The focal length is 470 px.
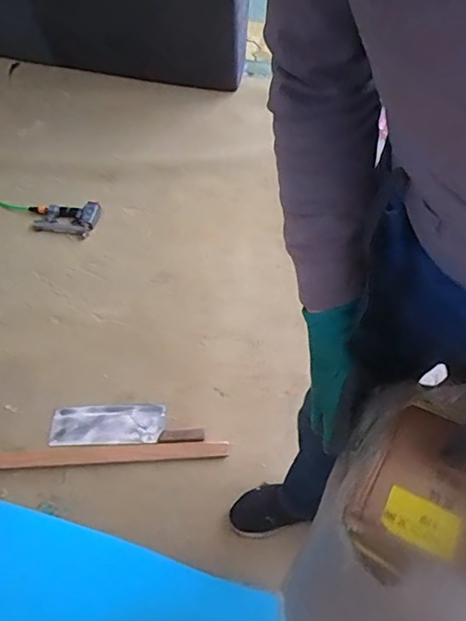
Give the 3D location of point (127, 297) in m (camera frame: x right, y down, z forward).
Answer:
(-0.327, -0.042, 1.465)

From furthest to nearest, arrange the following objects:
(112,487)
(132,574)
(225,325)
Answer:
1. (225,325)
2. (112,487)
3. (132,574)

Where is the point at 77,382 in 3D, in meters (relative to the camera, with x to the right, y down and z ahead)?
(-0.431, 0.198, 1.305)

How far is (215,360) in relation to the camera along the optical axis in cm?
132.9

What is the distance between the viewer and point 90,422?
4.091 ft

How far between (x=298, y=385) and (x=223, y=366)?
21.4cm

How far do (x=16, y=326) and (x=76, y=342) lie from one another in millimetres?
184

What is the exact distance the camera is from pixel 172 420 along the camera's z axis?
125.3 cm

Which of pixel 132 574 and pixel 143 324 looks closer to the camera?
pixel 132 574

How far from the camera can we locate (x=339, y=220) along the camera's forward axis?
44.3 cm

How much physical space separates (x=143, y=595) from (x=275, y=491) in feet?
1.191

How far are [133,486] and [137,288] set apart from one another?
601 mm

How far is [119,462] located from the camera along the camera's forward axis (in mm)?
1194

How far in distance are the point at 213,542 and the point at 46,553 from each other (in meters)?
0.370

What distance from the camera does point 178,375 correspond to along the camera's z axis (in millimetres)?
1317

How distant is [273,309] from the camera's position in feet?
4.562

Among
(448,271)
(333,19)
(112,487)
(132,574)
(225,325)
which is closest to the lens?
(333,19)

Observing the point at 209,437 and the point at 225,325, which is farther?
the point at 225,325

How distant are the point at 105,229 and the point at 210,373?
2.099ft

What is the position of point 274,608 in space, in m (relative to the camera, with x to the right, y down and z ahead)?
(0.084, 0.603, 0.954)

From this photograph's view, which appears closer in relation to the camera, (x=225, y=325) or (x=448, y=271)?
(x=448, y=271)

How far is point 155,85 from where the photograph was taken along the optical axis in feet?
7.064

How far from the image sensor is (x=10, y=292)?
1.396 meters
